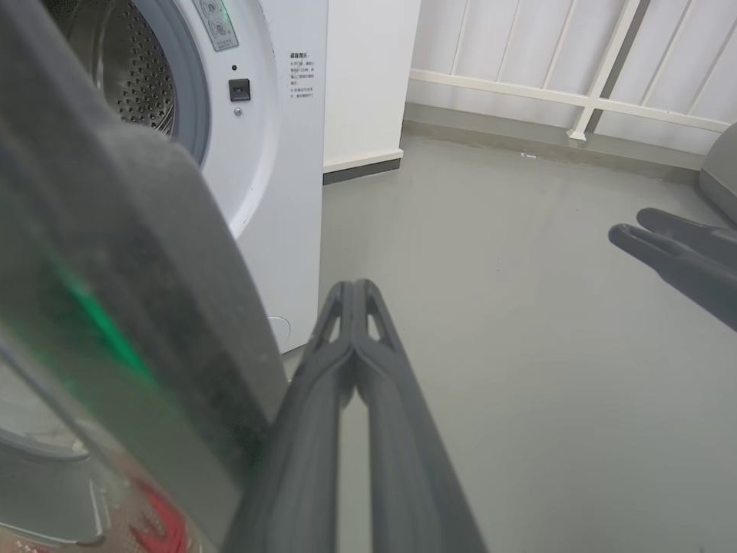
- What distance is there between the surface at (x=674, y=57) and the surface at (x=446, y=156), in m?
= 0.99
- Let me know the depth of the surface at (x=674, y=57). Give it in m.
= 1.41
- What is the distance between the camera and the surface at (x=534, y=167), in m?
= 1.50
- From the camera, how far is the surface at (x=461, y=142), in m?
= 1.65
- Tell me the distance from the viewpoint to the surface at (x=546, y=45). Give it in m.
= 1.55
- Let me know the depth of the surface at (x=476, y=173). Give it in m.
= 1.41
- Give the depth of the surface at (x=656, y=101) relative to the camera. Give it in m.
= 1.53
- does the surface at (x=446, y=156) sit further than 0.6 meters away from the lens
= Yes.
